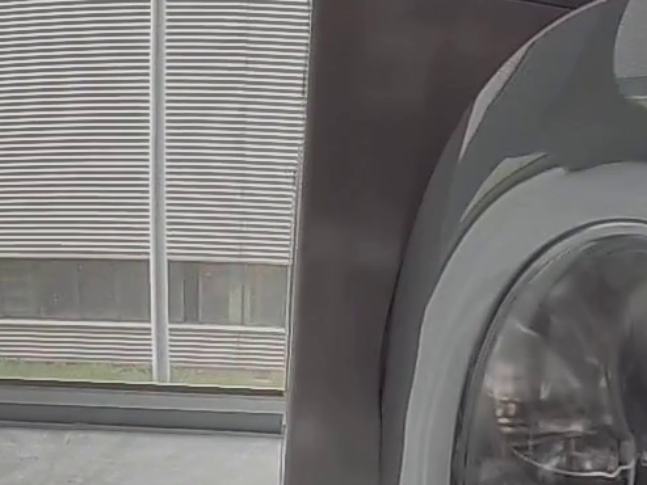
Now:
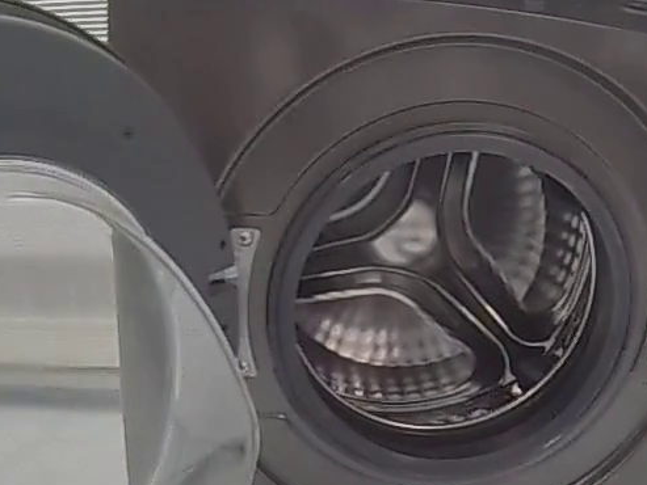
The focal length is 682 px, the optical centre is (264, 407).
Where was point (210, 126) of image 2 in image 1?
[426, 148]
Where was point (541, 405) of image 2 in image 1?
out of view
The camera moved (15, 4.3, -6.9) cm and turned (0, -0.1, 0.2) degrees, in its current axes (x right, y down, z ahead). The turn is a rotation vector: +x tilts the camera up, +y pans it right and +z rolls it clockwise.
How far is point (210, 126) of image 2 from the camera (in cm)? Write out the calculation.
Match in image 1: (426, 148)
Lens distortion: too large to triangulate
Depth by eye ≈ 50.4 cm
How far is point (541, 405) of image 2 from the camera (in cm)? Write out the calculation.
Match in image 1: out of view, so can't triangulate
Depth by eye ≈ 64.9 cm
